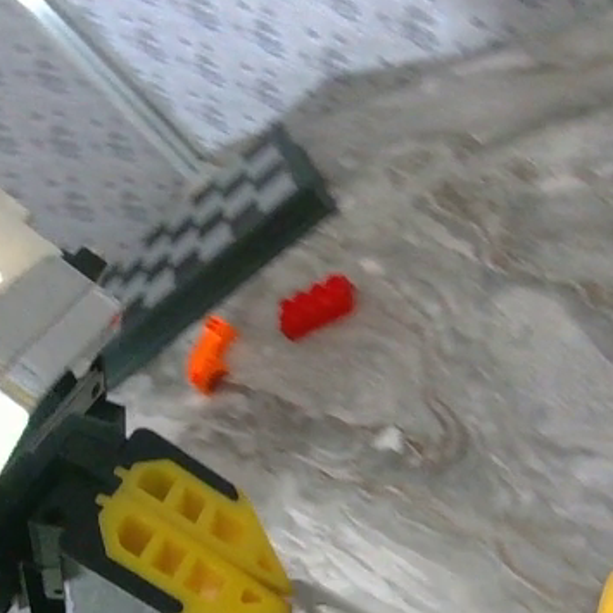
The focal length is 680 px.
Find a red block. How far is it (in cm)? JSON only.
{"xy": [320, 306], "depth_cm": 54.4}
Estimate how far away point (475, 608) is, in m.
0.337
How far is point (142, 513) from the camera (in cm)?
19.4
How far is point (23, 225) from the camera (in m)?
0.175
